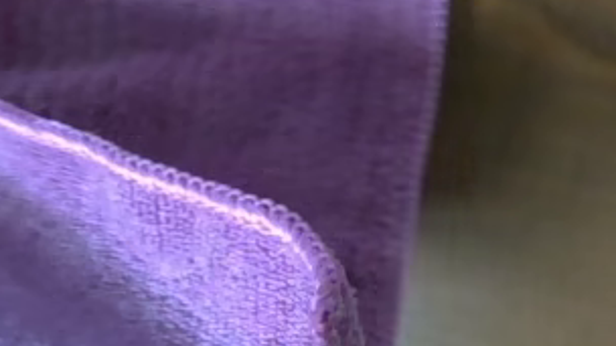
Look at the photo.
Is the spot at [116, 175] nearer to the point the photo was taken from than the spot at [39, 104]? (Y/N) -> Y
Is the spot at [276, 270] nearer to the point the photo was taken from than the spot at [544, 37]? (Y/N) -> Y
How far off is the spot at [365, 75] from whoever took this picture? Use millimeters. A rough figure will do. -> In this image, the depth of the spot at [365, 75] is roughly 170 mm.
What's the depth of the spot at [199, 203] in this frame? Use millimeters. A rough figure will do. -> The scene depth at the spot at [199, 203] is 151 mm.
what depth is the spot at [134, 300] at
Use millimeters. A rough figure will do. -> The image puts the spot at [134, 300] at a depth of 155 mm.
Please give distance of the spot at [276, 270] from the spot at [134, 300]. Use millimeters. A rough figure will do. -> The real-world distance between the spot at [276, 270] and the spot at [134, 300] is approximately 37 mm.
